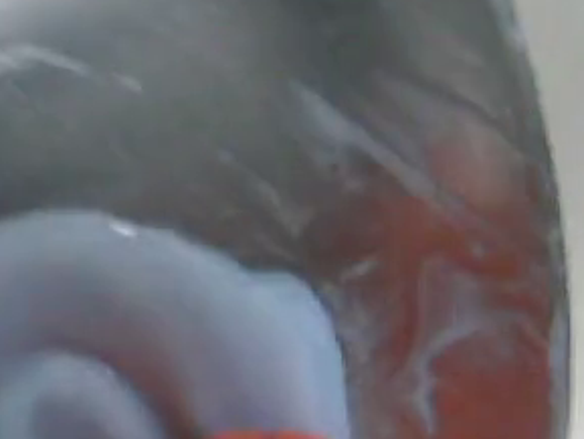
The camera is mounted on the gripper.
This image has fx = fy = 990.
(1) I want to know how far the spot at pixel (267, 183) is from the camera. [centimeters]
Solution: 11.7cm
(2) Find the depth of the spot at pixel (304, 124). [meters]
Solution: 0.117m
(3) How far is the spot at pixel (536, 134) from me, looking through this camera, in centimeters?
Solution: 13.0cm
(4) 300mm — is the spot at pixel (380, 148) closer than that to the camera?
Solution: yep
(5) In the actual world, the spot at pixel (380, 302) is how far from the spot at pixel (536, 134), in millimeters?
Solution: 30mm
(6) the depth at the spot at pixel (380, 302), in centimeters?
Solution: 12.5cm
